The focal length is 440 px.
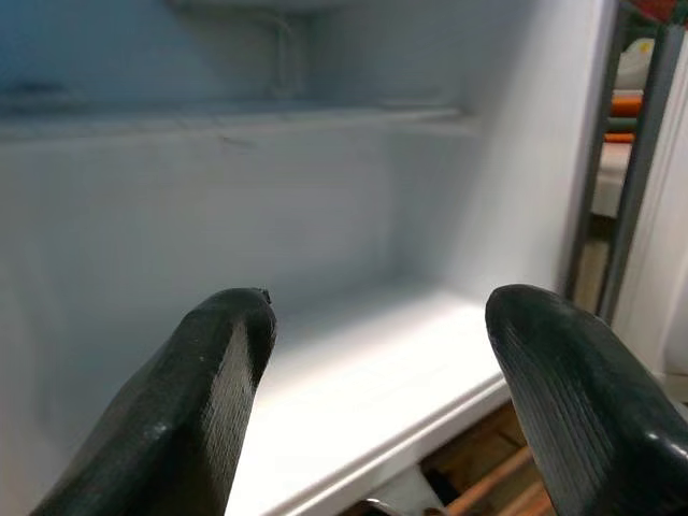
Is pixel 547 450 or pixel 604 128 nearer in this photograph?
pixel 547 450

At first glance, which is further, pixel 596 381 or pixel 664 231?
pixel 664 231

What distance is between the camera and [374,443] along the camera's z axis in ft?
0.950

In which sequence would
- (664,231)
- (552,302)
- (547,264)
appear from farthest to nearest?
(547,264)
(664,231)
(552,302)

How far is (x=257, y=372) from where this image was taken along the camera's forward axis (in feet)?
0.301

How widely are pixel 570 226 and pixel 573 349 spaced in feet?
1.018

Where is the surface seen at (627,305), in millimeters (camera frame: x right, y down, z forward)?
(208, 34, 320)

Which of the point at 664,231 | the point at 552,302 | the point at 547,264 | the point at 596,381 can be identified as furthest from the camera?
the point at 547,264

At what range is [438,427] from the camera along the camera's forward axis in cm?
31.1

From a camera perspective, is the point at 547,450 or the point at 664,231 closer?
the point at 547,450

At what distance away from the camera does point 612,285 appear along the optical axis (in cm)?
31.4

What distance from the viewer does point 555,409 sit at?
0.072 m

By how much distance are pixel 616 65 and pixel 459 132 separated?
5.03 inches

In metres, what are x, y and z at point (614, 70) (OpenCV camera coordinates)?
(0.181, -0.128, 0.291)

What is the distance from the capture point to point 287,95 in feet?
1.692

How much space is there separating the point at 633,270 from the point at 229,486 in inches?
12.76

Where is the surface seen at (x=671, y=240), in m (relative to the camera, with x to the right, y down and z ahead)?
(0.213, -0.013, 0.283)

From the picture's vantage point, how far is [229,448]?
0.240ft

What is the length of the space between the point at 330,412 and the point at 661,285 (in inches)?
9.58

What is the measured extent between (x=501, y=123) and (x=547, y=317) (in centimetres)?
31.6

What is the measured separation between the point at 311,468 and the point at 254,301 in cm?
21.6

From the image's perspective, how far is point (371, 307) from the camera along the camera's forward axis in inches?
16.71

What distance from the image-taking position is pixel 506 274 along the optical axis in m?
0.392
